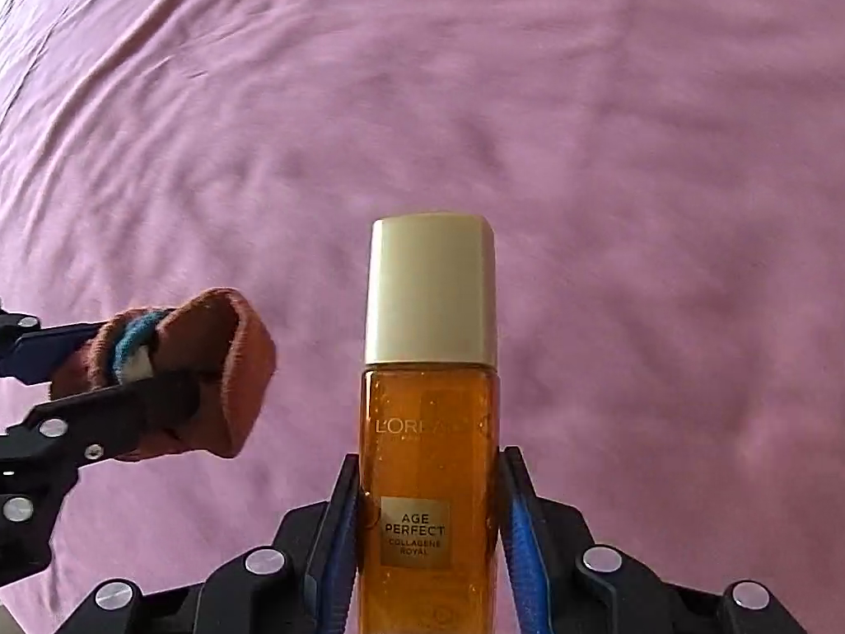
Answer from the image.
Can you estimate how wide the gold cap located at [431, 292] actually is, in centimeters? Something like 2.8 centimeters.
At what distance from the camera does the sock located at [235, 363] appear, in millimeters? About 127 millimeters.
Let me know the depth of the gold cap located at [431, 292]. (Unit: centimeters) Roughly 10.9 centimeters.
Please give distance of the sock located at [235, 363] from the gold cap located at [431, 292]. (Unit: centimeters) 5.7 centimeters
